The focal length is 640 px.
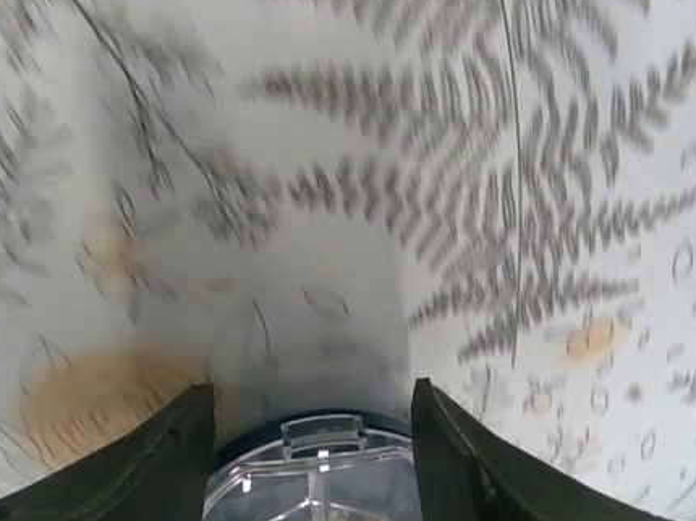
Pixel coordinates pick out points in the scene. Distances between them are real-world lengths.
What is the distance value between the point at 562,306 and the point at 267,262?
76mm

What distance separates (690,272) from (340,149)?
0.100 m

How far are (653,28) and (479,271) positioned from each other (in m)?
0.060

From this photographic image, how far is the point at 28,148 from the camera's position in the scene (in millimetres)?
114

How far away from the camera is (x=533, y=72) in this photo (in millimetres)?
131

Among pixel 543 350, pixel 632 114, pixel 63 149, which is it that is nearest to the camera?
pixel 63 149

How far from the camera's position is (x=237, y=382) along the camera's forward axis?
150mm

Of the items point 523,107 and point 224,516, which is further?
point 224,516

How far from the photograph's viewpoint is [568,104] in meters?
0.136

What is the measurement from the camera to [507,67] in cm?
12.9

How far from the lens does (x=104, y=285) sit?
130 mm

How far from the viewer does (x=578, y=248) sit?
0.506 feet

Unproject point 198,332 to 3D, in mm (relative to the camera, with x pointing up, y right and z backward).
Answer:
(-16, -34, -141)

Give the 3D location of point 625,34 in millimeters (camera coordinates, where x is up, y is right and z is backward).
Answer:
(44, 55, -132)

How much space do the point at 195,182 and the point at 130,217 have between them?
0.048 ft

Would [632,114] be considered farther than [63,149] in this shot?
Yes

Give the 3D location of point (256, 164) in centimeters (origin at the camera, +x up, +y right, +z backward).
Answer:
(1.9, -1.8, -12.6)

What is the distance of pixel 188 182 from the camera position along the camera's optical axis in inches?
4.89

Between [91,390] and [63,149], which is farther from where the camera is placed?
[91,390]

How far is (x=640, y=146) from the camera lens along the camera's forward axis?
0.145 meters

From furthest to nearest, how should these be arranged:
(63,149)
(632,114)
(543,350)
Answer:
1. (543,350)
2. (632,114)
3. (63,149)

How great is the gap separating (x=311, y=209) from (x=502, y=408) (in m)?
0.083

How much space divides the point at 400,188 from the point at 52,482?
0.087m
